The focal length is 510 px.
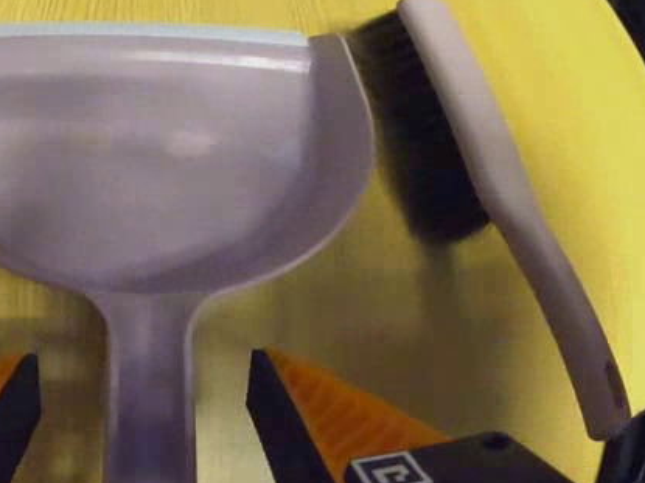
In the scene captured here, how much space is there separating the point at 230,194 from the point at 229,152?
0.074ft

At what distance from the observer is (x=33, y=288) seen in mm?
178

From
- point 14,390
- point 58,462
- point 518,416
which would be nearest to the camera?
point 14,390

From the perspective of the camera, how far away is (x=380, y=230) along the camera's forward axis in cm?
25.6

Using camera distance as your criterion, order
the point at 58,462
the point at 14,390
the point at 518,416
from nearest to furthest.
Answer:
the point at 14,390, the point at 58,462, the point at 518,416

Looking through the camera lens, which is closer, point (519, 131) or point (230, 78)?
point (230, 78)

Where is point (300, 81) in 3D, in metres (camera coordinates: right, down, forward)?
(-0.007, -0.088, 0.235)

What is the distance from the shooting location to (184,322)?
150 millimetres

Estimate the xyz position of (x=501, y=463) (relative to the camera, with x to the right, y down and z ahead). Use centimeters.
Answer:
(4.4, 5.3, 9.4)

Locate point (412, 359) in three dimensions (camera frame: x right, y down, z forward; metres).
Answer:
(0.049, 0.067, 0.246)

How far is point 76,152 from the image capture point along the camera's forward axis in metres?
0.193

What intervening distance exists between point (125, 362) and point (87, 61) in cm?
15.6

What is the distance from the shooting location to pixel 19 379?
11.8 centimetres

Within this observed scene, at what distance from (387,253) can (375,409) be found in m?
0.137

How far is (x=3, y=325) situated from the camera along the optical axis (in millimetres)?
169

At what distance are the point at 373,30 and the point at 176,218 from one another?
0.197m

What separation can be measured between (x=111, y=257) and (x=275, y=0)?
0.204 m

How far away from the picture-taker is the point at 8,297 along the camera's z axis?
17.2cm

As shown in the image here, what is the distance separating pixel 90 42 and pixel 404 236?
7.50 inches

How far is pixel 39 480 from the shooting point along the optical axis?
15.8cm

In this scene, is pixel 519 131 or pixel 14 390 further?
pixel 519 131

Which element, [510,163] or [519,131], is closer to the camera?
[510,163]

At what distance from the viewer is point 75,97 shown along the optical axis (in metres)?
0.194
